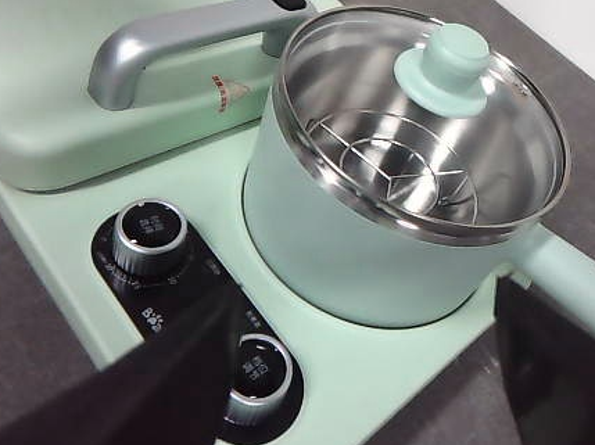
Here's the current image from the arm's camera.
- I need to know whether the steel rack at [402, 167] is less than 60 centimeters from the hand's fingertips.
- Yep
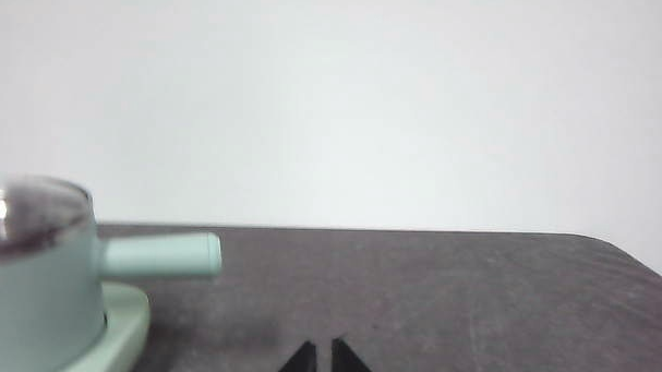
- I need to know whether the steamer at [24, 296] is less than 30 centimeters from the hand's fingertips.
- Yep
